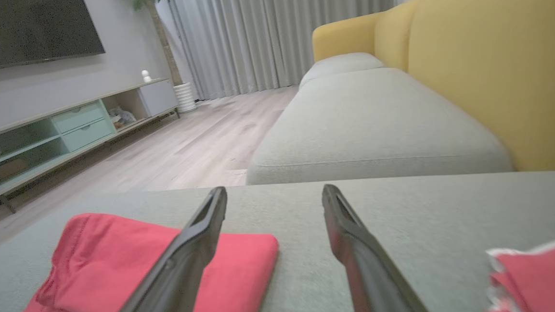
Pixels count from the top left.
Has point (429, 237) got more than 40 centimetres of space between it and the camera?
no
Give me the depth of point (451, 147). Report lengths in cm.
45.8 centimetres
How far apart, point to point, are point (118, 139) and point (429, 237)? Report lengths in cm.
301.7 centimetres
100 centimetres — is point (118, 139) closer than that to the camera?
no
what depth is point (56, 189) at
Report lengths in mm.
1601 millimetres
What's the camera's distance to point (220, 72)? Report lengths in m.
3.703 metres
